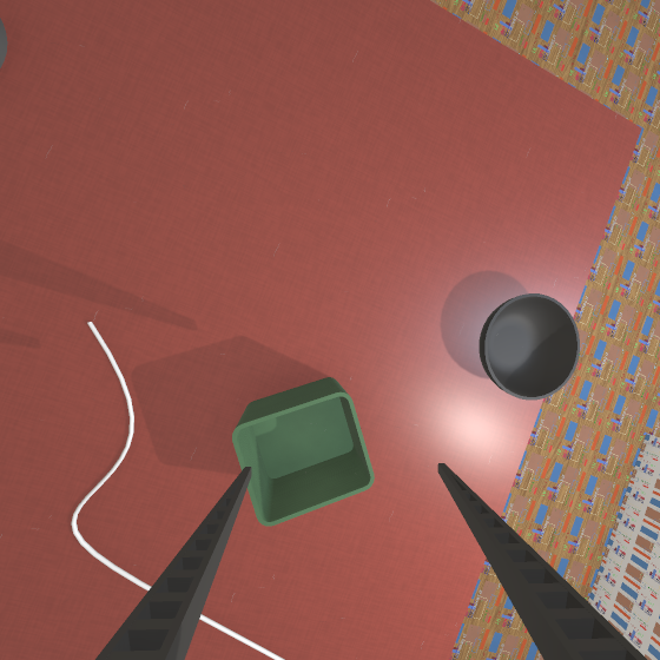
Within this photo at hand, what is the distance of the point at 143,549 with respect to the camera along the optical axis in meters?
0.261

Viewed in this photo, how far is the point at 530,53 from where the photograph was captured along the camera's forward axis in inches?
48.23

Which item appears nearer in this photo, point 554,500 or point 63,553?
point 63,553

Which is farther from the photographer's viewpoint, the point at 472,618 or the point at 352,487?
the point at 472,618

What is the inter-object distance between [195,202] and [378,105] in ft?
0.669

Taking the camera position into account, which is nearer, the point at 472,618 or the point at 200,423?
the point at 200,423

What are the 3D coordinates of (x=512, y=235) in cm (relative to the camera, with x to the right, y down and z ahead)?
(19.6, -10.2, 30.8)

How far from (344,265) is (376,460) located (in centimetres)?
19.9

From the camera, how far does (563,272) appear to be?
1.041 feet

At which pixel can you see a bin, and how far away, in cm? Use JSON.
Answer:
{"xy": [302, 450], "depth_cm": 27.7}

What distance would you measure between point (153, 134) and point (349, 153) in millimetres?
179

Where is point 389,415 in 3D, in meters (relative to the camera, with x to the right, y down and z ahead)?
(0.061, 0.087, 0.292)

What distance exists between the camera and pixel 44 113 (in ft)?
0.801

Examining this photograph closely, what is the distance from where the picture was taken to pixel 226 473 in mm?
270

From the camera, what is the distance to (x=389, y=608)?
0.968 feet

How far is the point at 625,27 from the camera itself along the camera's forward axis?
4.227 ft

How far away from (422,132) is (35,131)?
0.349 metres

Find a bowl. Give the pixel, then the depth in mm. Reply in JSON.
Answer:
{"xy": [529, 347], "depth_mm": 308}

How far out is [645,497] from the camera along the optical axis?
4.131ft
